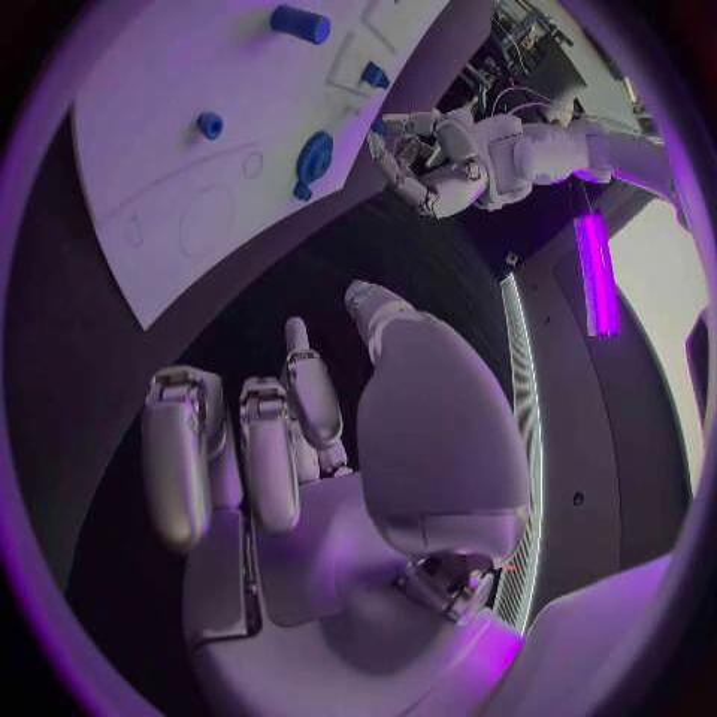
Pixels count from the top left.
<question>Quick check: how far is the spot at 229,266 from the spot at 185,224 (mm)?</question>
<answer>121</answer>
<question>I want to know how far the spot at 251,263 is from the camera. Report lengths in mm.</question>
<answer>280</answer>
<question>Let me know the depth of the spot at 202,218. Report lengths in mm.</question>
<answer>131</answer>
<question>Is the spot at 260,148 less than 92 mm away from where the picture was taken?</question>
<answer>no</answer>
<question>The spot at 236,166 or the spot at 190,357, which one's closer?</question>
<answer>spot at 236,166</answer>
